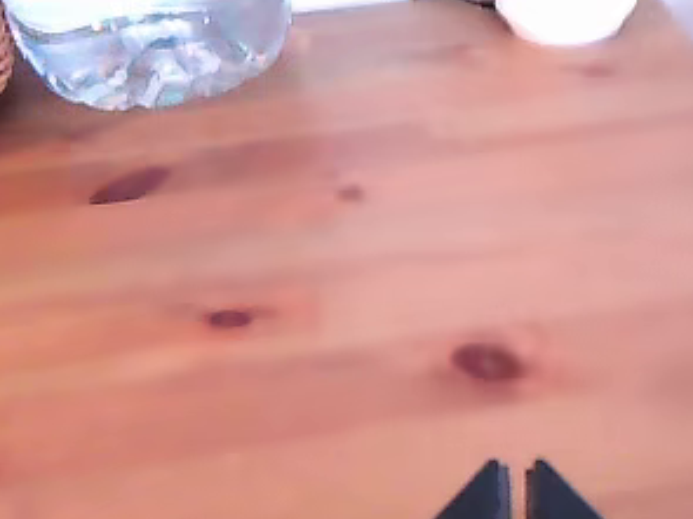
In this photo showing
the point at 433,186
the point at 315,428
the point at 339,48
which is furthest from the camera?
the point at 339,48

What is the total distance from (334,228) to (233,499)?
0.519 feet

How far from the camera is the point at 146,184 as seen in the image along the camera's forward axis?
0.53 meters

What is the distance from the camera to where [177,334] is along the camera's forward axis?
41.7cm

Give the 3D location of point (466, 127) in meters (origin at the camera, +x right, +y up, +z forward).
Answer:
(0.060, 0.066, 0.531)

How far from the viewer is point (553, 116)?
52.8 cm

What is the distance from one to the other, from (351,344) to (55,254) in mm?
155

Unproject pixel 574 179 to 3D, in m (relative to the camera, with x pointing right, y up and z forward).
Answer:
(0.103, 0.036, 0.472)

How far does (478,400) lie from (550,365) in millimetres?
30

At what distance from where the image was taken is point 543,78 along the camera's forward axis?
56.9cm

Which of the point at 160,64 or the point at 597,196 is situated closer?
the point at 597,196

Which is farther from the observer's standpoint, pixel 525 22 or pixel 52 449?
pixel 525 22

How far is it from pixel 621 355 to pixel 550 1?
29.0 cm

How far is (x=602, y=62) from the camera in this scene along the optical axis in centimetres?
57.7

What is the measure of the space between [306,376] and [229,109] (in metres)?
0.24

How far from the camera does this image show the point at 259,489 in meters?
0.34

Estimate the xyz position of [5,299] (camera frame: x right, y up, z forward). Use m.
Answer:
(-0.136, -0.016, 0.456)

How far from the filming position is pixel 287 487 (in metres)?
0.34

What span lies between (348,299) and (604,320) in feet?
0.33

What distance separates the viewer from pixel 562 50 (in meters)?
0.60

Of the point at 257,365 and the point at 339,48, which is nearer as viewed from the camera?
the point at 257,365

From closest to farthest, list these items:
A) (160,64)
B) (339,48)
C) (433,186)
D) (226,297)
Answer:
(226,297) → (433,186) → (160,64) → (339,48)

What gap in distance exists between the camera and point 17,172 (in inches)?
21.77
